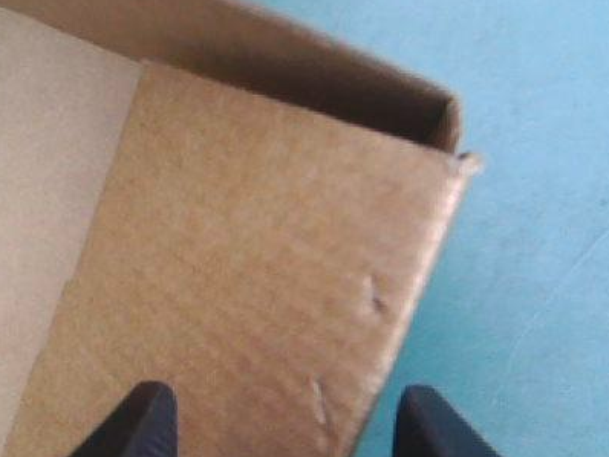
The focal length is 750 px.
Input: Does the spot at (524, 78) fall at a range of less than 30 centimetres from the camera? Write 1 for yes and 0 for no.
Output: 1
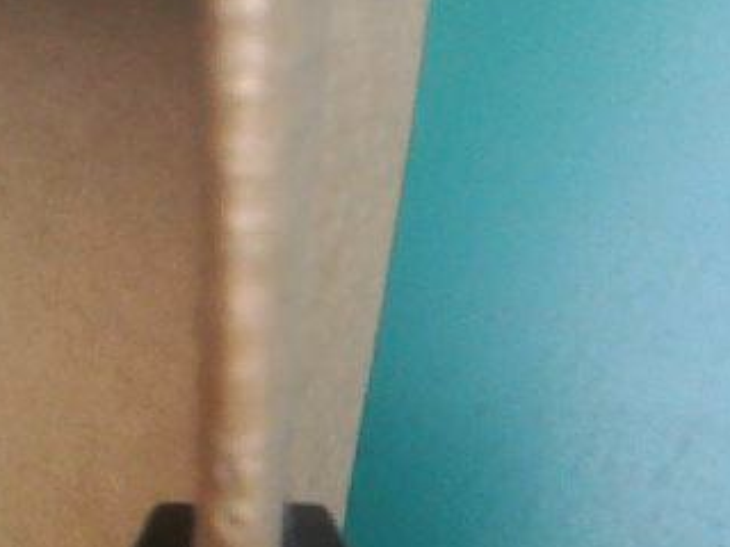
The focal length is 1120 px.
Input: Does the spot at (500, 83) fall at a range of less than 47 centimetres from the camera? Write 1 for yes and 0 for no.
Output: 1
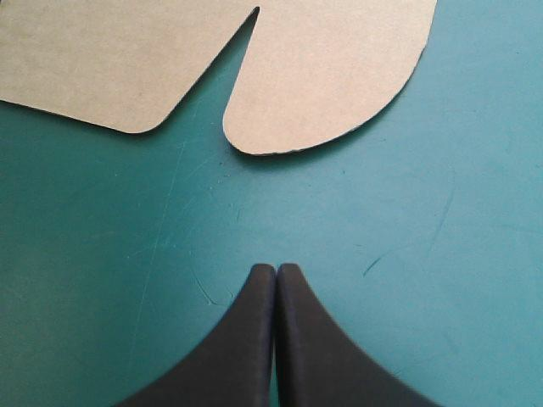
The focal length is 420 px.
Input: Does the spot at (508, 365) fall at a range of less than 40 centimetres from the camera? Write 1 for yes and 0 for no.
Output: 1
